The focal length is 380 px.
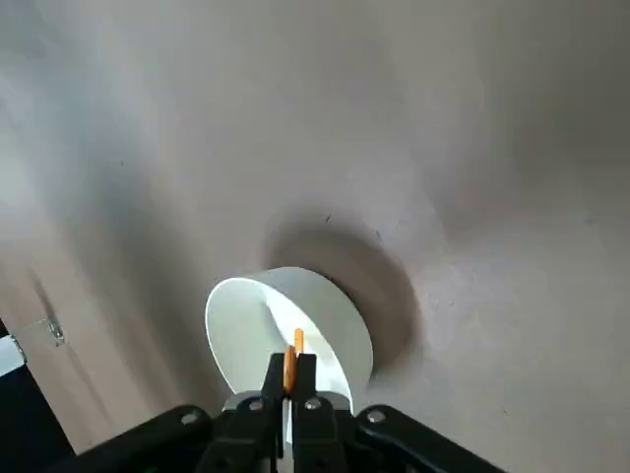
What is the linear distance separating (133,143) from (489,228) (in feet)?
0.944

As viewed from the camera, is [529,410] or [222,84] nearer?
[529,410]

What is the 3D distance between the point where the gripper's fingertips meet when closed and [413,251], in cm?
8.5

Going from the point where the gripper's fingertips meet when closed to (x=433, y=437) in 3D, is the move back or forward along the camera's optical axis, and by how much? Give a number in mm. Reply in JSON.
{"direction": "back", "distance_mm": 62}

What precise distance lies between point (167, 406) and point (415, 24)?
508 millimetres

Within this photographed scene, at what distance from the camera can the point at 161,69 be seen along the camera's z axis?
10.44 inches

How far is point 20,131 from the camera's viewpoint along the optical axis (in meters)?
0.471

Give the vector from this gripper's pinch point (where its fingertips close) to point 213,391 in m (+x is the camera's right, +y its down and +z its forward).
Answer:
(-0.098, 0.104, 0.238)

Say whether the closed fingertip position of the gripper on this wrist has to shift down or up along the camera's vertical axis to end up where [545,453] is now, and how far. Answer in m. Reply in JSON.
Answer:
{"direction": "down", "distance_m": 0.053}

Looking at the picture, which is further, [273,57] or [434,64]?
[273,57]

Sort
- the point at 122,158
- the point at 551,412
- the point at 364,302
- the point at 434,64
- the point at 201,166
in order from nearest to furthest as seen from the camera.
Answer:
the point at 434,64 < the point at 551,412 < the point at 364,302 < the point at 201,166 < the point at 122,158

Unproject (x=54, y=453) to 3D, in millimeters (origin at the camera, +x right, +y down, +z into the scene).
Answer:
(-676, 556, 978)

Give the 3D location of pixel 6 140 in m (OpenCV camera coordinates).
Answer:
(-0.420, -0.133, 0.513)

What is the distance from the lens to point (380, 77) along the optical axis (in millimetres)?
174

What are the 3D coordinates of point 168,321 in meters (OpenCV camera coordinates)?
(-0.155, 0.088, 0.399)

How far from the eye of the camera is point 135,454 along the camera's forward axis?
0.287 feet

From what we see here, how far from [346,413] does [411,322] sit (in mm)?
109

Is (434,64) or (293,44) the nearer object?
(434,64)

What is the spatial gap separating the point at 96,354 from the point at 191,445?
610 mm

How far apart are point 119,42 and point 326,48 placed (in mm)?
190

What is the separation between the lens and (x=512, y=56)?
0.141 metres

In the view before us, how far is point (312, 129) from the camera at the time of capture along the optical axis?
0.206m

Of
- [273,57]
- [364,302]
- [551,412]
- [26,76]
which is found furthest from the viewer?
[26,76]

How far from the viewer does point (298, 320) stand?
0.873 ft

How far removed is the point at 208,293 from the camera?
1.086ft

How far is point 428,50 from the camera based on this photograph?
15.8 cm

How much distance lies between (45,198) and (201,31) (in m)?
0.400
